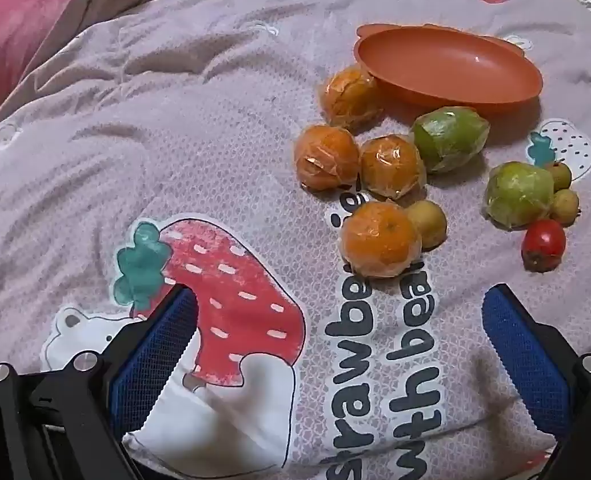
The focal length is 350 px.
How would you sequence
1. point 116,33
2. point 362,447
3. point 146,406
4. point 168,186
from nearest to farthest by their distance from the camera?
point 146,406, point 362,447, point 168,186, point 116,33

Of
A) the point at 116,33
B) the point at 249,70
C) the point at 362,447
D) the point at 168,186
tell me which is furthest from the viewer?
the point at 116,33

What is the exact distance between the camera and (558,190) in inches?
7.41

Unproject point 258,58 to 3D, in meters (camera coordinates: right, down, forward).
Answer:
(-0.034, -0.147, 0.260)

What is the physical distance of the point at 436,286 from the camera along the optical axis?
17.4 centimetres

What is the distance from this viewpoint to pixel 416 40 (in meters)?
0.272

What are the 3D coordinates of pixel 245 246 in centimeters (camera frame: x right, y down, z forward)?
(-2.7, 0.3, 18.9)

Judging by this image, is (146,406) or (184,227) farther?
(184,227)

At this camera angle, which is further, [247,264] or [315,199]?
[315,199]

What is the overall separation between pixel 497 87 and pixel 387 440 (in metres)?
0.271

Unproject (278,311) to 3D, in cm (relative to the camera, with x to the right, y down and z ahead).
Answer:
(-0.9, 3.5, 17.2)

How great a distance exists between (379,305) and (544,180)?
13.3 cm

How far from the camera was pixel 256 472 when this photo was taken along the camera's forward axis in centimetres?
12.5

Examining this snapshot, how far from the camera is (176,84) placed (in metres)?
0.267

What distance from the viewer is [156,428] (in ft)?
0.420

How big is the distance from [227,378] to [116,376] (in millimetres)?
90

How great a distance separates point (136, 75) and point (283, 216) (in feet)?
0.680

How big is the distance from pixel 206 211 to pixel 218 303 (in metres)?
0.055

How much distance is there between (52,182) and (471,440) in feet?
0.966

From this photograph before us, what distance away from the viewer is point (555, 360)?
0.208 feet

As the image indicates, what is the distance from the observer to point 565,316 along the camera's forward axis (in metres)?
0.152

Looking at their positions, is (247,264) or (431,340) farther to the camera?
(247,264)

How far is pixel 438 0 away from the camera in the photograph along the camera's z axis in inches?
12.56
